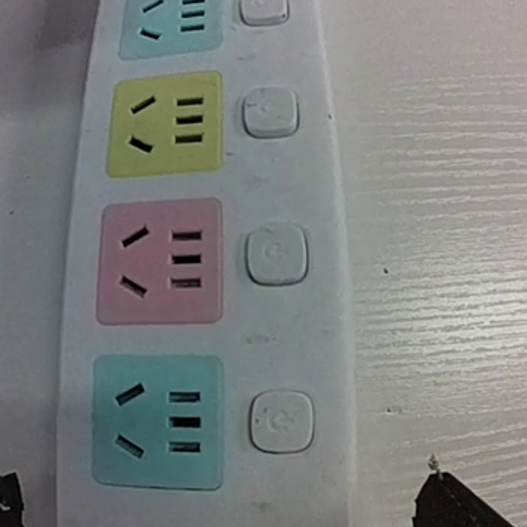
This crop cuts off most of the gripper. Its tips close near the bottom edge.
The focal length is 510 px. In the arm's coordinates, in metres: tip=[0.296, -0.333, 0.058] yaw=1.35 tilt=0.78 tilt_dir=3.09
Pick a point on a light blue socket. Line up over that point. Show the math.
Light blue socket: at (146, 395)
Going straight down, the gripper lands at: (234, 494)
Gap right in the picture ≈ -0.023 m
Gap up in the picture ≈ 0.024 m
Picture right, in the arm's axes = (cos(yaw), sin(yaw)) = (cos(1.35), sin(1.35)) = (0.219, 0.976)
Picture up, in the arm's axes = (-sin(yaw), cos(yaw)) = (-0.976, 0.219)
Move = gap right · picture right + gap up · picture up = -0.023 · (0.219, 0.976) + 0.024 · (-0.976, 0.219) = (-0.028, -0.017) m
Goal = tip + move = (0.296, -0.333) + (-0.028, -0.017) = (0.268, -0.350) m
Length of the move = √((-0.028)² + (-0.017)²) = 0.033 m
Lined up before the move (within 0.02 m)? 0.033 ≥ 0.02, so no
